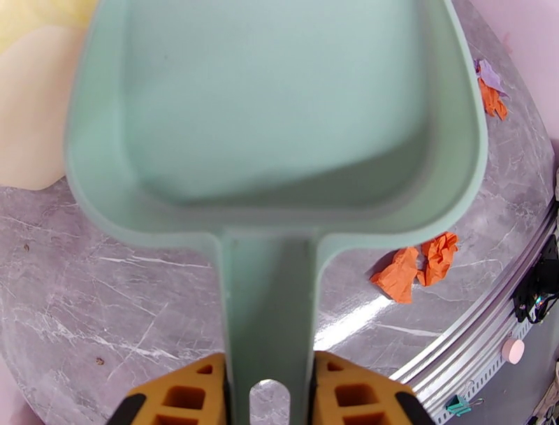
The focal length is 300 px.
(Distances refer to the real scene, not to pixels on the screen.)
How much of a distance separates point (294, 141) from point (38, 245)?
337 mm

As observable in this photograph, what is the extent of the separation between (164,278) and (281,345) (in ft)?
0.792

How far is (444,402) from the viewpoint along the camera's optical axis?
1.026 ft

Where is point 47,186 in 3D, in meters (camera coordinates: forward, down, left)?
(0.256, -0.037, 0.258)

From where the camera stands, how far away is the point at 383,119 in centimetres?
9.4

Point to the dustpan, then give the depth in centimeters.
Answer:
(280, 112), 9.6 centimeters

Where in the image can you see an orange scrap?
(401, 275)

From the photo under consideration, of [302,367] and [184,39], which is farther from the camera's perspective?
[184,39]

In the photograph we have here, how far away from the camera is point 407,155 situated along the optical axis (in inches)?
3.74

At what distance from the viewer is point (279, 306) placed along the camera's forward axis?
68 mm

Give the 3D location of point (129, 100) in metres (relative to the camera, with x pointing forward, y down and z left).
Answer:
(0.095, -0.045, 0.054)

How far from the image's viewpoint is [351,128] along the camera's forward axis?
3.76 inches

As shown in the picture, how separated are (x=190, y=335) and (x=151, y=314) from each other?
0.153 feet

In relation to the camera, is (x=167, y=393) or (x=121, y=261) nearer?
(x=167, y=393)

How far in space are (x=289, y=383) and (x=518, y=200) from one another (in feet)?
1.642

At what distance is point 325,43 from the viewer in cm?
9.3

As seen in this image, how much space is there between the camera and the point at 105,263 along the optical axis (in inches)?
10.79

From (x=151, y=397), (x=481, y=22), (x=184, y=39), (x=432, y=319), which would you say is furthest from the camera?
(x=481, y=22)

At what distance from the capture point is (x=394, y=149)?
0.095 m
